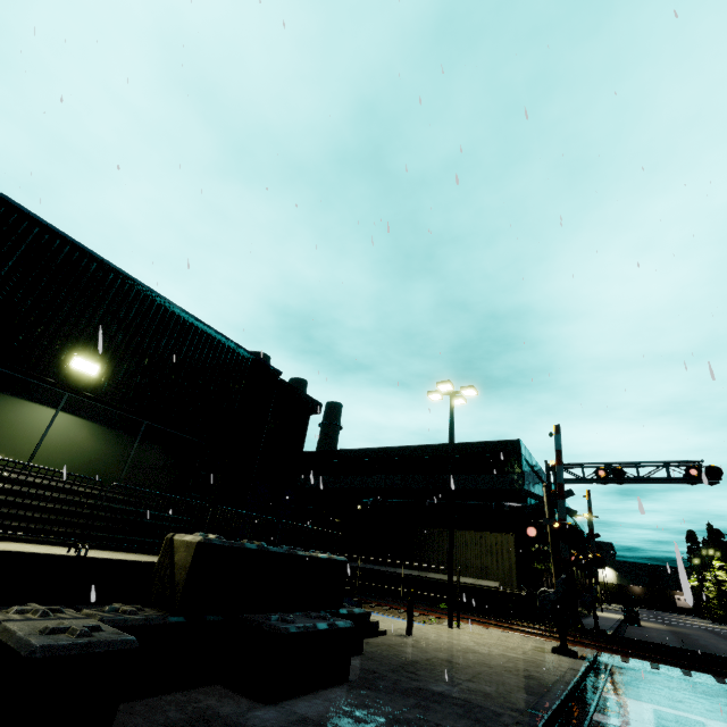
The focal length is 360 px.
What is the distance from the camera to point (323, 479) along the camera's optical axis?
3456cm

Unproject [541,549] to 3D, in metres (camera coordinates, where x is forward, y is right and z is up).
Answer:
(27.23, 13.32, -13.92)

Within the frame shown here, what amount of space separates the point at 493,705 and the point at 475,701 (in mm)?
285

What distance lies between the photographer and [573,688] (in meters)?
7.86

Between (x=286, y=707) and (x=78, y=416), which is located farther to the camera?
(x=78, y=416)

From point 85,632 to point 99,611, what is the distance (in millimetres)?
1384

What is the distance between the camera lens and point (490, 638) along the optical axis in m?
12.6

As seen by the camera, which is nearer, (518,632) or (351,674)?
(351,674)

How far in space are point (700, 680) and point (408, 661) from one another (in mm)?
10423

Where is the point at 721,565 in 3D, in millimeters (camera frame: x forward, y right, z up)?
(58219, 57400, -32293)

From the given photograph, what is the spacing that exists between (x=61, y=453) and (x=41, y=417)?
73cm

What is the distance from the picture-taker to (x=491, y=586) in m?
19.2

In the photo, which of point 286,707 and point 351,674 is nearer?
point 286,707

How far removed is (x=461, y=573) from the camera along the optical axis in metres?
20.4

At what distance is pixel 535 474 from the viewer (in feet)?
100

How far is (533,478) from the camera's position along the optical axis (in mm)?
29562

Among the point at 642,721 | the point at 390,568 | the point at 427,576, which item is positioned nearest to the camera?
the point at 642,721

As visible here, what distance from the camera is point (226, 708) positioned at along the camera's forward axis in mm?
4535

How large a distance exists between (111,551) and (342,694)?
15.7 feet

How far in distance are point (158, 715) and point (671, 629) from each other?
156 feet

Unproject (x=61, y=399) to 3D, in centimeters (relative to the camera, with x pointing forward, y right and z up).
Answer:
(663, -550, -65)

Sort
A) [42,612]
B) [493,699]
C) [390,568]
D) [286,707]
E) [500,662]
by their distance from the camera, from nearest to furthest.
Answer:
[42,612]
[286,707]
[493,699]
[500,662]
[390,568]

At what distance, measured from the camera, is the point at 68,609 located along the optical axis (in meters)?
4.55
